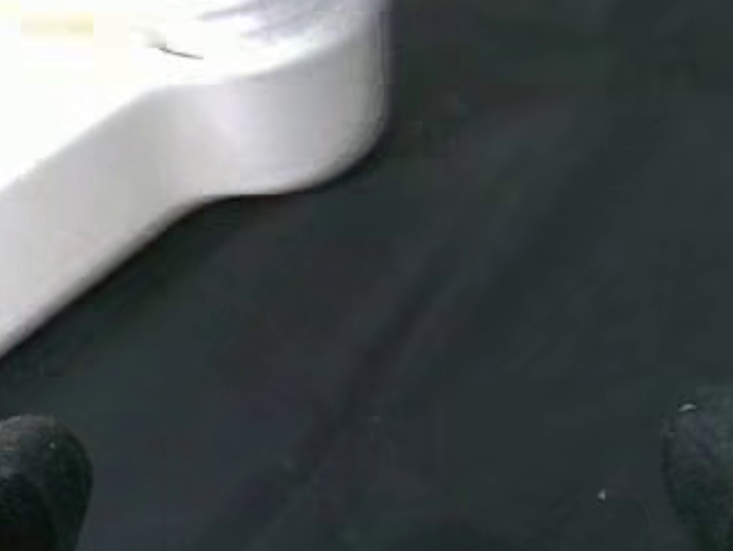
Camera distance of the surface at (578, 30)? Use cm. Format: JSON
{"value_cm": 24.7}
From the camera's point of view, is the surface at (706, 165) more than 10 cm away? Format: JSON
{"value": true}
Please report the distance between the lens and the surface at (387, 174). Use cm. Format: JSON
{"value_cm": 21.6}
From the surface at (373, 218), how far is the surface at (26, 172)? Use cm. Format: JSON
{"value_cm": 7.4}
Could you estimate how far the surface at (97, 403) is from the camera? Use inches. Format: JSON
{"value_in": 6.9}
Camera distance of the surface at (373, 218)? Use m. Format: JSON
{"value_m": 0.207}
